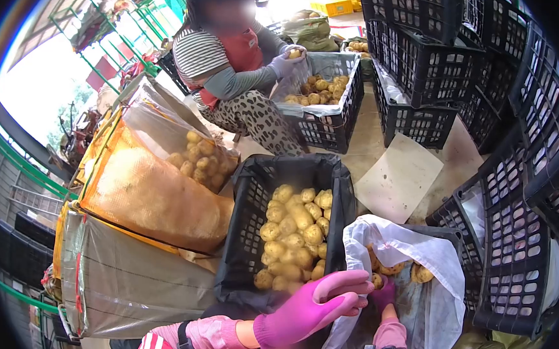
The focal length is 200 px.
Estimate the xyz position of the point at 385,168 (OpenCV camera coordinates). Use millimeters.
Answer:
(475, -33, 796)

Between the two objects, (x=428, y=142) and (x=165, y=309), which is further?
(x=428, y=142)

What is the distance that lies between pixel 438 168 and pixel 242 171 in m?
0.848

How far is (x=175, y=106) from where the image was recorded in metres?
0.841

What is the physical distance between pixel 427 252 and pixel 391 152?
1.845ft

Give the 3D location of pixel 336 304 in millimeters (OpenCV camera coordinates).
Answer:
(67, 152, 190)

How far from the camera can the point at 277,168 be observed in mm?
710

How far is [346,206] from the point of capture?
0.580 m

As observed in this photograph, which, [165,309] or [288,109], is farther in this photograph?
[288,109]

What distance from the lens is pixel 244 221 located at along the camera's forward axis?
67.0 cm

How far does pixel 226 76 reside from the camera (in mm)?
627

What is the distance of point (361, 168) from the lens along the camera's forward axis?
0.840 m

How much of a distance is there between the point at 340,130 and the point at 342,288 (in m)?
0.683

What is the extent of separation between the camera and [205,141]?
0.915 metres

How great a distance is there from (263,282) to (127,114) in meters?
0.786

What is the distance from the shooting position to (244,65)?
74.2 centimetres

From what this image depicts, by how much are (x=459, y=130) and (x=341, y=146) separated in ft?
2.361

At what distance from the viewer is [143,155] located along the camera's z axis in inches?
17.95

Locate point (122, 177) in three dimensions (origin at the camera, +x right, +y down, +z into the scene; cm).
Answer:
(-40.0, -0.1, 38.7)

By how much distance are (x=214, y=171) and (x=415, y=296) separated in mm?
1036
